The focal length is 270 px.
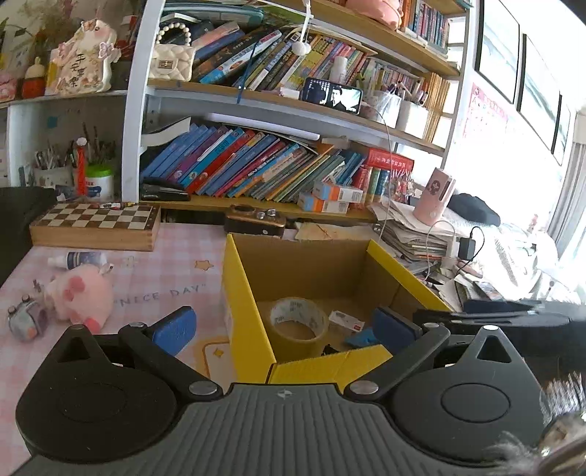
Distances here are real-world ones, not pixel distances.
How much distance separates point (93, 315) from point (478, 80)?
1765mm

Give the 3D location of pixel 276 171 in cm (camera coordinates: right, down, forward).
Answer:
(-1.8, -19.9, 73.7)

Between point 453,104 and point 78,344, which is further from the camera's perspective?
point 453,104

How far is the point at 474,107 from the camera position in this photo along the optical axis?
3.487 feet

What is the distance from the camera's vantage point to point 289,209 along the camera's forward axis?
2.445 ft

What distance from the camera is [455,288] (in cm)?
53.8

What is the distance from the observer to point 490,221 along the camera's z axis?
1.137 metres

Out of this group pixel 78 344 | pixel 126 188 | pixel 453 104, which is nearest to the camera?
pixel 78 344

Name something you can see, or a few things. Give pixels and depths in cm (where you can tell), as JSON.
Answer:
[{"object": "bookshelf", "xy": [278, 110]}, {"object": "chessboard", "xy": [99, 219], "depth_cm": 45.6}, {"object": "little toy car", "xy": [27, 320]}, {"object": "pink cup", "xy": [434, 197], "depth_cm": 68.7}, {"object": "pink plush pig", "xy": [84, 296], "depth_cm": 26.4}, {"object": "white bottle", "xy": [80, 258], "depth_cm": 36.5}]

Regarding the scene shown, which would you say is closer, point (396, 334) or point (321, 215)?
point (396, 334)

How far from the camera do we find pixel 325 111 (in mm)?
625

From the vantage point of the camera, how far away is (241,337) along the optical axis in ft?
0.874

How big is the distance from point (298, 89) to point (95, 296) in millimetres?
655

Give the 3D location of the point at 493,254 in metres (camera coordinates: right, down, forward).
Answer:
(1.162, 0.060, 1.184)

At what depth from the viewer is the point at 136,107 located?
0.472m

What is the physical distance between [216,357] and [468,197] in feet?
4.615

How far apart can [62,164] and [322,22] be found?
843 mm

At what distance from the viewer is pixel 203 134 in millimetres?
632
